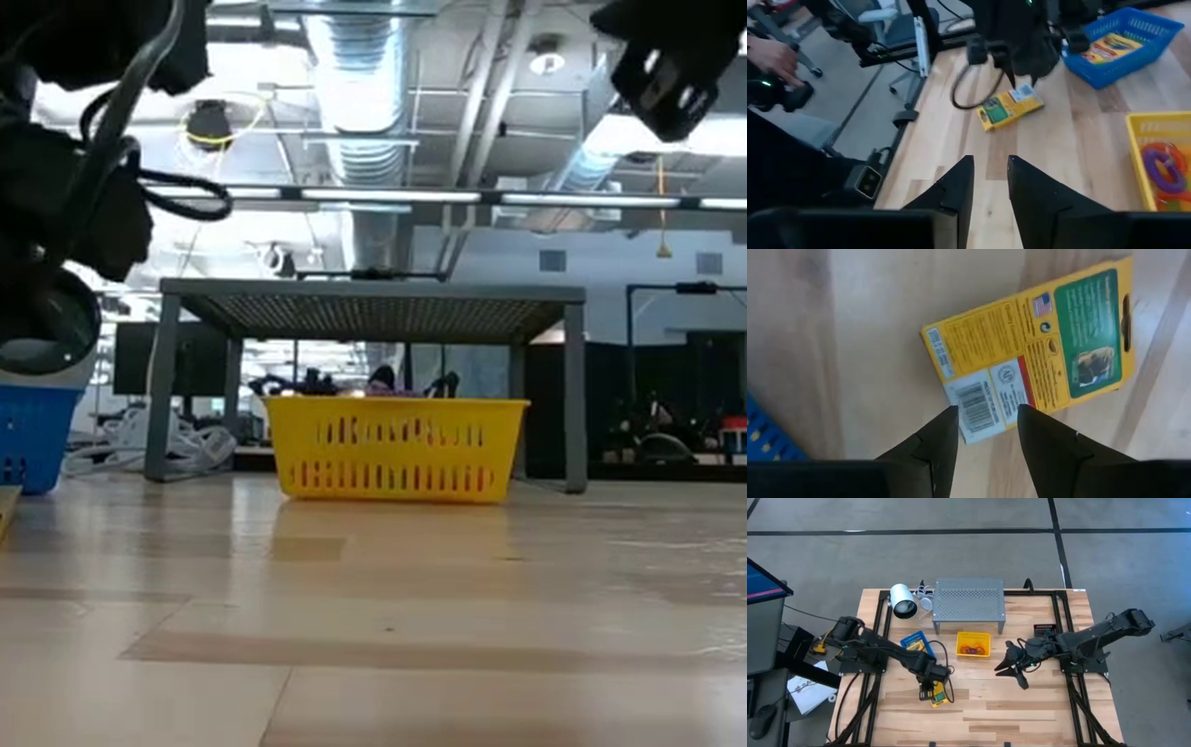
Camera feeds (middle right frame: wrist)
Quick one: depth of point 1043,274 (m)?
0.113m, roughly.
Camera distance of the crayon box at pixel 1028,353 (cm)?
Close to 11.3cm.
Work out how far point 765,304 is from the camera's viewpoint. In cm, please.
It's 9.7cm away.
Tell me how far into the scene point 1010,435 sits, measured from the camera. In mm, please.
Somewhere near 145mm.
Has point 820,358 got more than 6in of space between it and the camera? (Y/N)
N.
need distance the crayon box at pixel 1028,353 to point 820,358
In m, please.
~0.103m
